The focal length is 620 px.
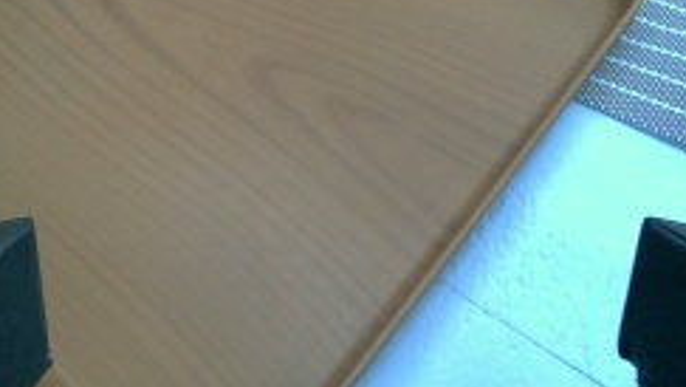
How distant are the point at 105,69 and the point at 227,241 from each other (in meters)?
0.11

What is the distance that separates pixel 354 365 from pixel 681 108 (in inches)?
5.84

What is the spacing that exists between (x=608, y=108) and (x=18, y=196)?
8.68 inches

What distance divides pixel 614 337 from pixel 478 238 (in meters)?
0.05

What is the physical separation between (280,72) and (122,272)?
10.1 cm

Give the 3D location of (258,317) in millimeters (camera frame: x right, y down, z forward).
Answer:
(-27, 39, 191)

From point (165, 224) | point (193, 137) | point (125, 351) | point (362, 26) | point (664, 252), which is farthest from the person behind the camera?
point (362, 26)

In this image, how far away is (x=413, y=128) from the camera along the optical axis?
22.8 cm

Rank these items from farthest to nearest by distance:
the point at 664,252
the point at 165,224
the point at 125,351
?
the point at 165,224 → the point at 125,351 → the point at 664,252

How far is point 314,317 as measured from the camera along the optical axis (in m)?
0.19

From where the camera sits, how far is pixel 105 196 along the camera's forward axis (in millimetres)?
220

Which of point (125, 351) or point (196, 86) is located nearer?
point (125, 351)

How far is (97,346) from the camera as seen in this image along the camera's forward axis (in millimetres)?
188

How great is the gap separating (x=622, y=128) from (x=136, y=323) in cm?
18.0

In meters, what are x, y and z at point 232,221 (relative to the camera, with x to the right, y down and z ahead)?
(-0.039, 0.010, 0.211)

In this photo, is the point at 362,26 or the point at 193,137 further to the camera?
the point at 362,26

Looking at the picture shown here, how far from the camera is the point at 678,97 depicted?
0.761ft

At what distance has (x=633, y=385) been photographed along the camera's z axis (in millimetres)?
180

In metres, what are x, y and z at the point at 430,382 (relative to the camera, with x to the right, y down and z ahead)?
(0.025, 0.056, 0.183)

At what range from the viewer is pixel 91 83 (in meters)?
0.25

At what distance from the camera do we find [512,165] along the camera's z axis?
0.21 meters

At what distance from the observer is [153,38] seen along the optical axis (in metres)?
0.26
